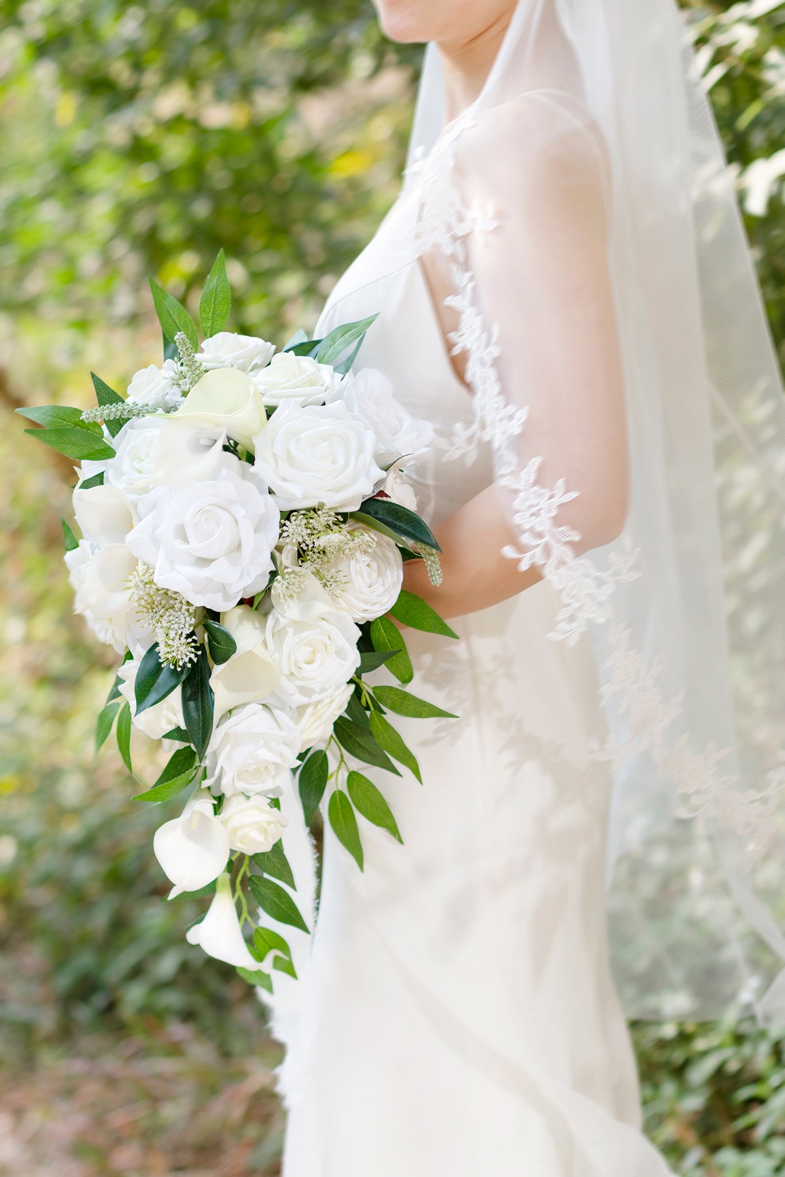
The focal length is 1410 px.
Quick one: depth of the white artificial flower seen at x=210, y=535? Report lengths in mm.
I'd say 896 mm.
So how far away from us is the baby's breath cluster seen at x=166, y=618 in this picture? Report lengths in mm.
I'd estimate 921 mm.
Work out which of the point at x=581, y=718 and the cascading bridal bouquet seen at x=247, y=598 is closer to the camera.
The cascading bridal bouquet seen at x=247, y=598 is in front.
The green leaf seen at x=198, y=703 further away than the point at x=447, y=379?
No.
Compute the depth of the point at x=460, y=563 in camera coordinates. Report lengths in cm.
103 cm from the camera.
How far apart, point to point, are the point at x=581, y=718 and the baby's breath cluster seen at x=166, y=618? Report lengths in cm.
About 41 cm.
